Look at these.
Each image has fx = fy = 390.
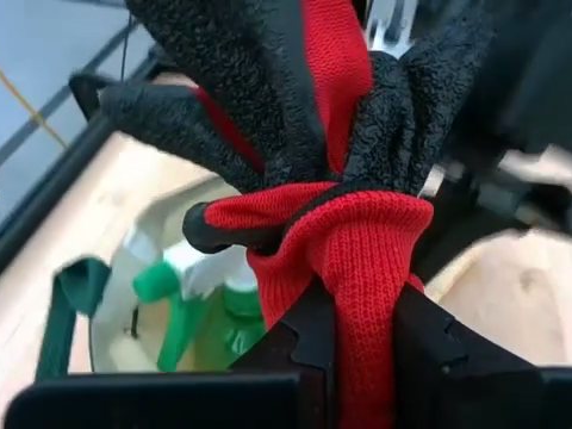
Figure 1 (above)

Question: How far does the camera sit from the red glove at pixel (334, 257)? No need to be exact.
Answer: Around 9 cm.

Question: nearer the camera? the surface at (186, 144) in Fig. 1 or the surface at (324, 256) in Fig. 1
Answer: The surface at (324, 256) in Fig. 1.

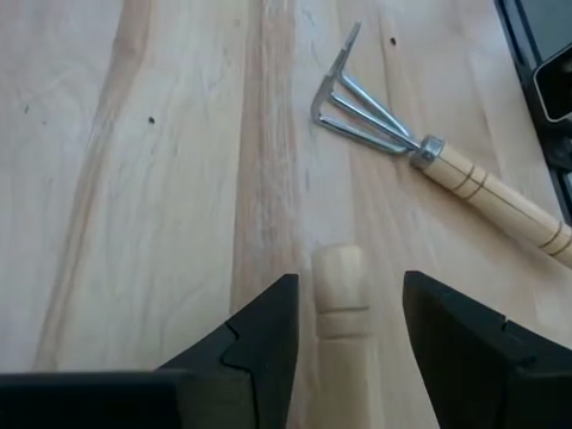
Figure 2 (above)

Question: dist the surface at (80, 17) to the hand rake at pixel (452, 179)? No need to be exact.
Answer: It's about 16 cm.

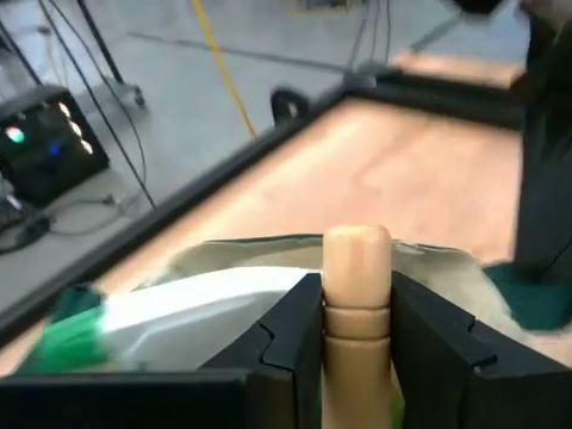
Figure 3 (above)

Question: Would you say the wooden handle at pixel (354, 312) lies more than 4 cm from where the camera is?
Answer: yes

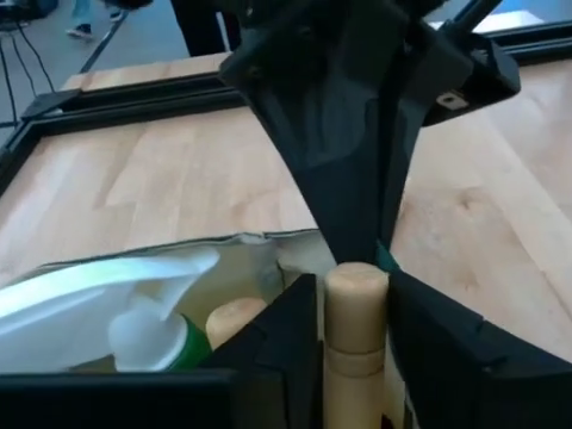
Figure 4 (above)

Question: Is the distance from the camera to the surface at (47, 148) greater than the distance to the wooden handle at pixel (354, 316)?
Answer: yes

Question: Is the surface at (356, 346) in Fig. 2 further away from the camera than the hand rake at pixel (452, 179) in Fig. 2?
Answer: no

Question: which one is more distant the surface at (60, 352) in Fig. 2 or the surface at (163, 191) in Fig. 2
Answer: The surface at (163, 191) in Fig. 2 is deeper.

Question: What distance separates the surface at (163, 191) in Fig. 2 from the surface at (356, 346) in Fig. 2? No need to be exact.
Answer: The distance is about 8 cm.

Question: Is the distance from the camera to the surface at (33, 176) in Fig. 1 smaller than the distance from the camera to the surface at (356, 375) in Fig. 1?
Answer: no

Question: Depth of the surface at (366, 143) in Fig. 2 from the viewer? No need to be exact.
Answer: I'd say 17 cm.

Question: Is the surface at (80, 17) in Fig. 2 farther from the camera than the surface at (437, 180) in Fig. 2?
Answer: no

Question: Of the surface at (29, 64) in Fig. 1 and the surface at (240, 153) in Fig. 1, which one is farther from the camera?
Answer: That would be the surface at (29, 64) in Fig. 1.

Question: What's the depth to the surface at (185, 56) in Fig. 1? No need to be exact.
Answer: 10 cm.

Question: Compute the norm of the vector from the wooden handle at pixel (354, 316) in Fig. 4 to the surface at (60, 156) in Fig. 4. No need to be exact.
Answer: roughly 48 cm

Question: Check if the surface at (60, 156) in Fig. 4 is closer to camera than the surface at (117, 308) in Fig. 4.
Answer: no

